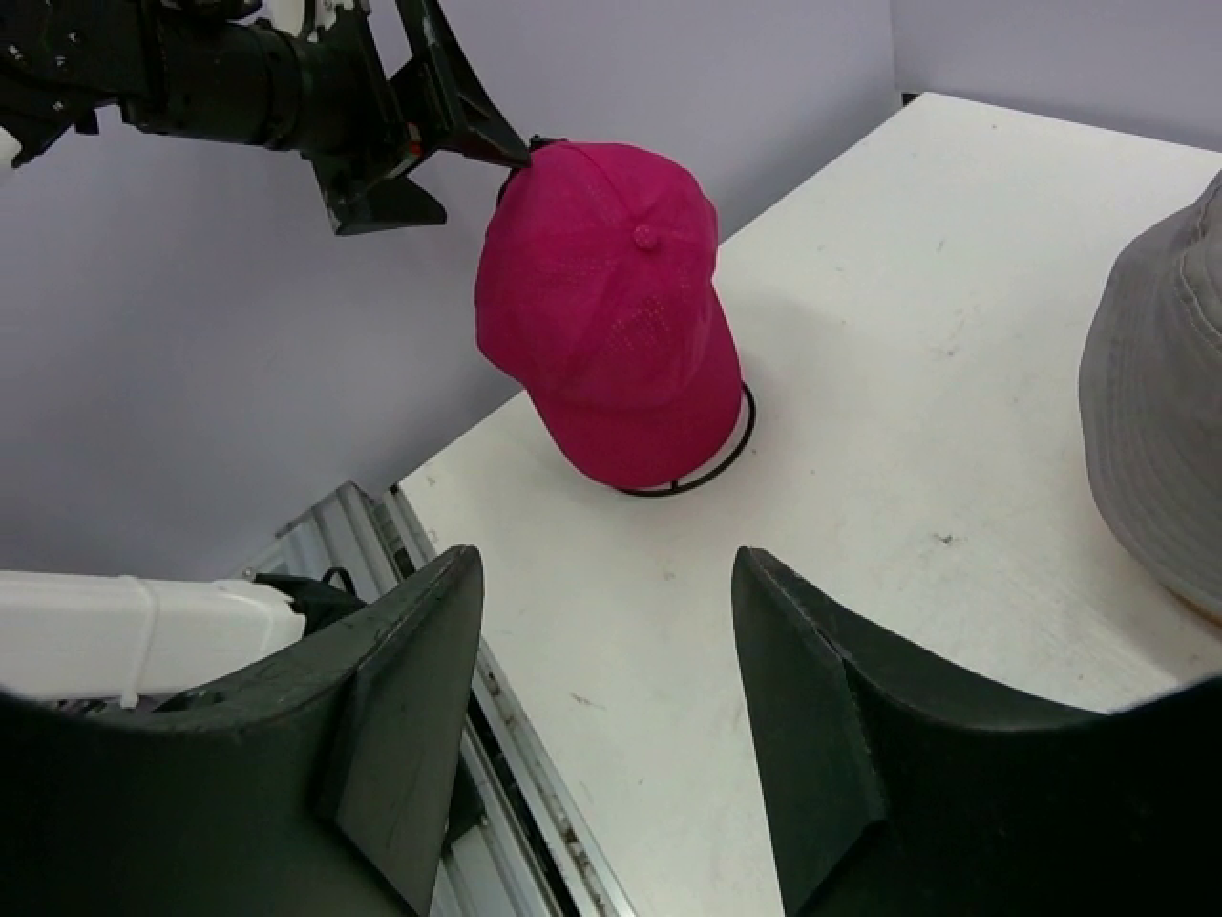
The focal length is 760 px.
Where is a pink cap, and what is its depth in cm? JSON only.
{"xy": [600, 314], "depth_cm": 45.9}
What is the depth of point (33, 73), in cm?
29.1
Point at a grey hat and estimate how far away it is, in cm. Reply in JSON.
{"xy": [1152, 362], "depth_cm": 33.1}
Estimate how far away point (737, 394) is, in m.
0.59
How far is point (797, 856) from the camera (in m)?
0.10
